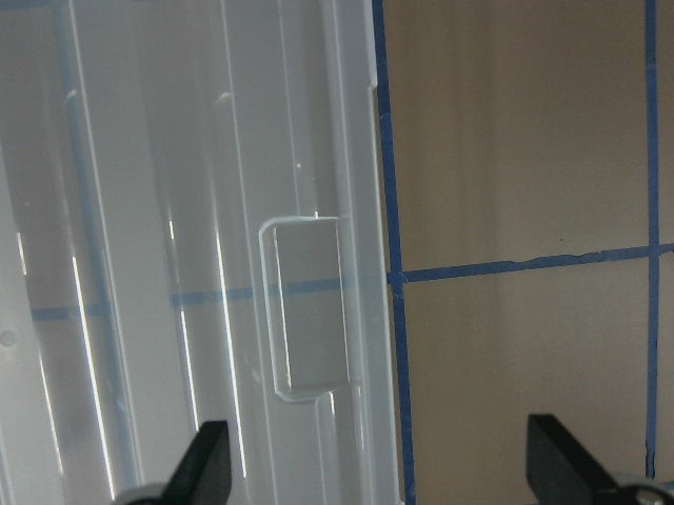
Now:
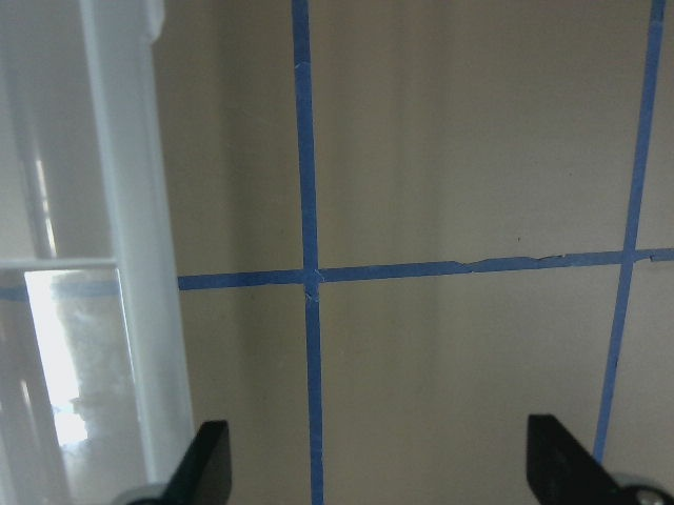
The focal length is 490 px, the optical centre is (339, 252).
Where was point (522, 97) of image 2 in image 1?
[553, 128]
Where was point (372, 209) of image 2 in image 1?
[442, 222]
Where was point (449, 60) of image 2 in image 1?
[493, 105]
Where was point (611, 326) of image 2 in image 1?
[647, 311]
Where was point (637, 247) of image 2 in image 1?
[660, 242]
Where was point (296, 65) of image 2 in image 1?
[380, 116]
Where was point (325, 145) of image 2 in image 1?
[404, 174]
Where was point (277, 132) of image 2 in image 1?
hidden
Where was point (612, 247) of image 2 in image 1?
[639, 243]
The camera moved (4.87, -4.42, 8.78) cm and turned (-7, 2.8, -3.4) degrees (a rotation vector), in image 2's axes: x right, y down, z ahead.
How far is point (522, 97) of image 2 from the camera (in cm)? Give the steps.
Same point in image 1: (553, 128)
Lens distortion: small
With the camera's turn undone = (553, 128) rotated by (7, -2.8, 3.4) degrees = (541, 78)
Disparity in x = 541 - 522 = 19 px
Pixels from centre = 541 - 339 = 202 px
Depth = (focal length · move right - pixels from centre · move ahead) / disparity = (490 · 4.87 - 202 · 8.78) / 19 = (2386.3 - 1773.56) / 19 = 612.74 / 19 = 32.2 cm
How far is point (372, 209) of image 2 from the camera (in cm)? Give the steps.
Same point in image 1: (442, 222)
Lens distortion: small
With the camera's turn undone = (442, 222) rotated by (7, -2.8, 3.4) degrees = (422, 167)
Disparity in x = 422 - 372 = 50 px
Pixels from centre = 422 - 339 = 83 px
Depth = (focal length · move right - pixels from centre · move ahead) / disparity = (490 · 4.87 - 83 · 8.78) / 50 = (2386.3 - 728.74) / 50 = 1657.56 / 50 = 33.2 cm
